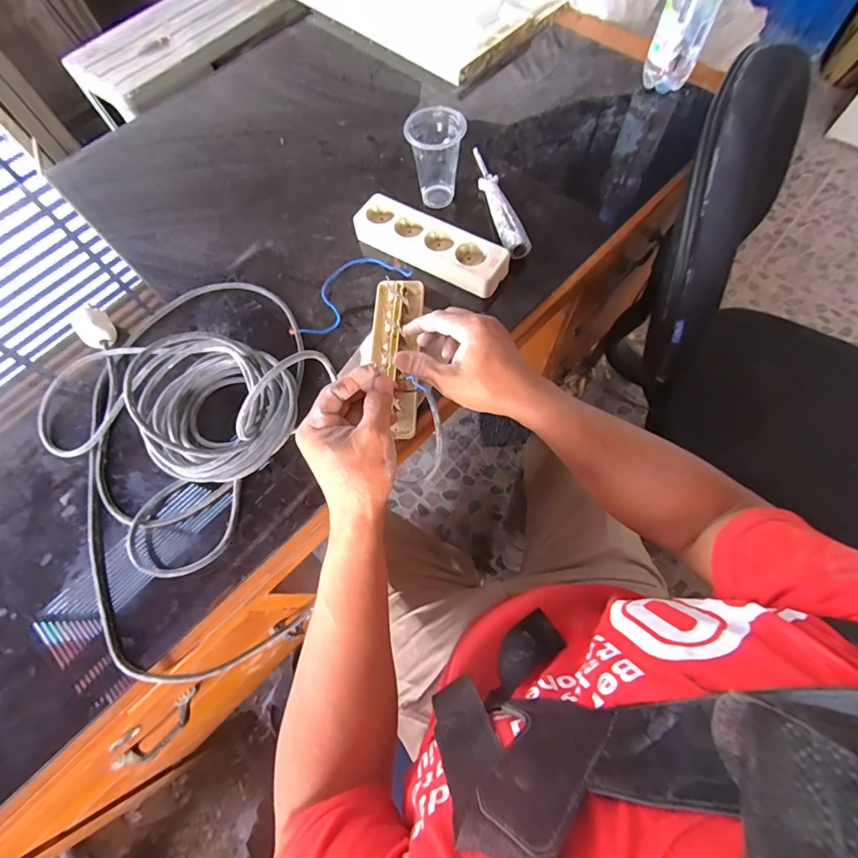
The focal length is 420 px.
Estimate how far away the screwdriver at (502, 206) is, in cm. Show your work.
Edge pixels: (473, 146), (524, 257)
True span across the view: about 16.1 cm
Span in the image = sqrt((524 - 473)^2 + (257 - 146)^2) = 122 px
Depth = focal length * true span / span in the image = 420 * 16.1 / 122 = 55.4 cm
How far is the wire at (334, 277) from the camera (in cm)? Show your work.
Edge pixels: (299, 333), (396, 265)
True span across the view: about 14.5 cm
Span in the image = sqrt((396 - 299)^2 + (333 - 265)^2) = 118 px
Depth = focal length * true span / span in the image = 420 * 14.5 / 118 = 51.6 cm
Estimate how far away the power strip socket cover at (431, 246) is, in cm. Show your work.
Edge pixels: (357, 211), (504, 279)
True span across the view: about 20.2 cm
Span in the image = sqrt((504 - 357)^2 + (279 - 211)^2) = 162 px
Depth = focal length * true span / span in the image = 420 * 20.2 / 162 = 52.4 cm
